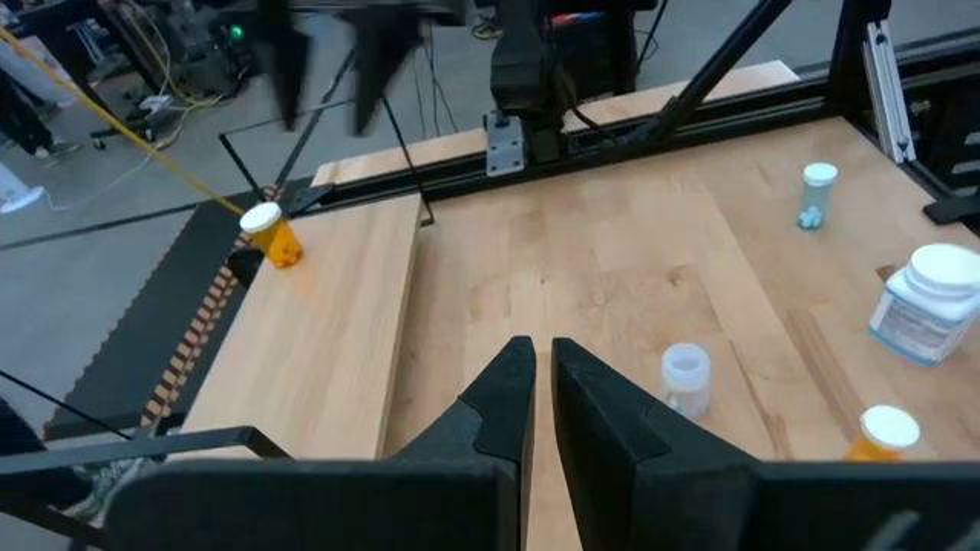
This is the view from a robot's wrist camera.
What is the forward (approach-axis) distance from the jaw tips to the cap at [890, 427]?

141 millimetres

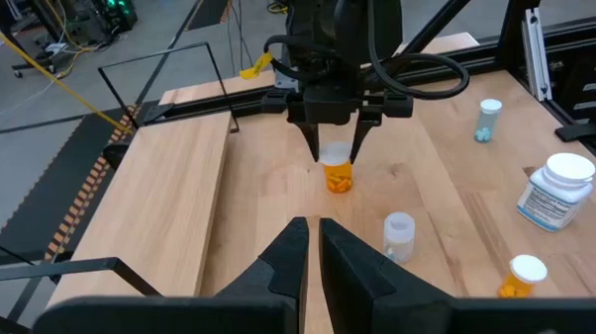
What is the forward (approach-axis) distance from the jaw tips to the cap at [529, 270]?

145 millimetres

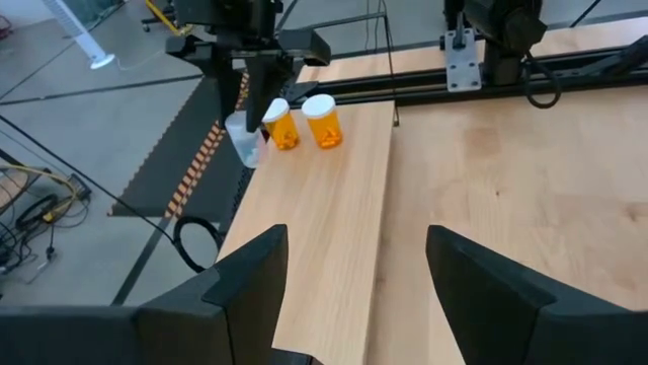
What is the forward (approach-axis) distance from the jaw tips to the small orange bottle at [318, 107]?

348 millimetres

